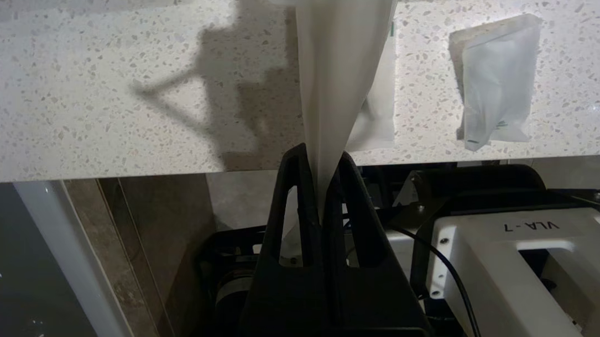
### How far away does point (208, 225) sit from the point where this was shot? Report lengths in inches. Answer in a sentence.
Point (208, 225) sits 50.6 inches from the camera.

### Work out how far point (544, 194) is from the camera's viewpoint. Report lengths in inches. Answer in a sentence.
Point (544, 194) appears at a camera distance of 18.5 inches.

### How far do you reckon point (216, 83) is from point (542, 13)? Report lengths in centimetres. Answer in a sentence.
A straight line from point (216, 83) to point (542, 13) would be 23.0 centimetres long.

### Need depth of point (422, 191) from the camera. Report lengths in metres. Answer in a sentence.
Seen from the camera, point (422, 191) lies at a depth of 0.529 metres.

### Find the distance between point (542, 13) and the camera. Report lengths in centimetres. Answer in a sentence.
Point (542, 13) is at a depth of 24.8 centimetres.

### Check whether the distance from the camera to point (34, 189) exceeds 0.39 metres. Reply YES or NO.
YES

